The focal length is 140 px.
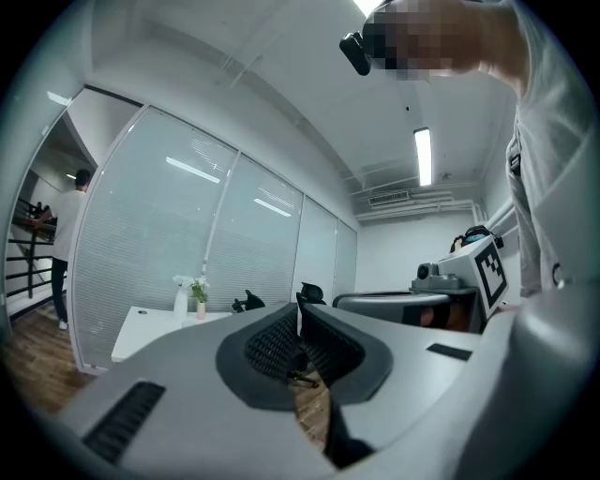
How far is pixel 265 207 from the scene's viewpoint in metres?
1.673

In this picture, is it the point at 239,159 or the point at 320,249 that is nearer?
the point at 239,159

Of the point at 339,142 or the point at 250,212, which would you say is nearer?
the point at 250,212

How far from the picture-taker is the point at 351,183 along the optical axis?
11.296 ft

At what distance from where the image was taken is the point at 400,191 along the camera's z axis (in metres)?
2.741

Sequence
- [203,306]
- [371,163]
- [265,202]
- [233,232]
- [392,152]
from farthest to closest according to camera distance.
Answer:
1. [371,163]
2. [392,152]
3. [265,202]
4. [233,232]
5. [203,306]

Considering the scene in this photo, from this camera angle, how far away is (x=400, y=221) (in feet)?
10.722

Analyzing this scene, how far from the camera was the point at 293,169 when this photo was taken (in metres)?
2.081

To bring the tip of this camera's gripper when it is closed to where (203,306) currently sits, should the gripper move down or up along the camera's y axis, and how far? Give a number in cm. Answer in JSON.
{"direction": "down", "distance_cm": 45.3}

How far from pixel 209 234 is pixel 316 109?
2.396 meters

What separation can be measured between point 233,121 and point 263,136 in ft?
1.509

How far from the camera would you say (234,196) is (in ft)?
4.557

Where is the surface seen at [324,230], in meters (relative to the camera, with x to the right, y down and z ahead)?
(0.466, -0.155, 2.592)

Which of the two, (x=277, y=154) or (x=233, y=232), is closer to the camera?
(x=233, y=232)

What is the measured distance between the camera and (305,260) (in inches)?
83.28

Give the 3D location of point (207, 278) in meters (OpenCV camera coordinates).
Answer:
(-0.837, 0.369, 1.124)

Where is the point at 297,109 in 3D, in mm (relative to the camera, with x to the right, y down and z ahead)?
(-35, -2110, 1818)

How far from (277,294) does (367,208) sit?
11.077 ft

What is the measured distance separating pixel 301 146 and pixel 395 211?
8.474 feet

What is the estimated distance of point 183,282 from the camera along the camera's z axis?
0.757m

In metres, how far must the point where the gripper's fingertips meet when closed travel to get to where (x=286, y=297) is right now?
1.836

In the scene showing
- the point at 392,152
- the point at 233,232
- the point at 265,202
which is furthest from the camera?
the point at 392,152

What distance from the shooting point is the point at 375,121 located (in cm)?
177.8

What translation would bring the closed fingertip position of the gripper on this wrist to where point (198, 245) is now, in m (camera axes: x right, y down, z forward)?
(-0.910, 0.006, 0.986)

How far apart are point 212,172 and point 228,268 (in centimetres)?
97.4

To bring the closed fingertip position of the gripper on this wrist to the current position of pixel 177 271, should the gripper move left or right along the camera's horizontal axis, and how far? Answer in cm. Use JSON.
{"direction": "left", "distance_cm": 102.6}

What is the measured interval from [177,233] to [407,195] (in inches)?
154.42
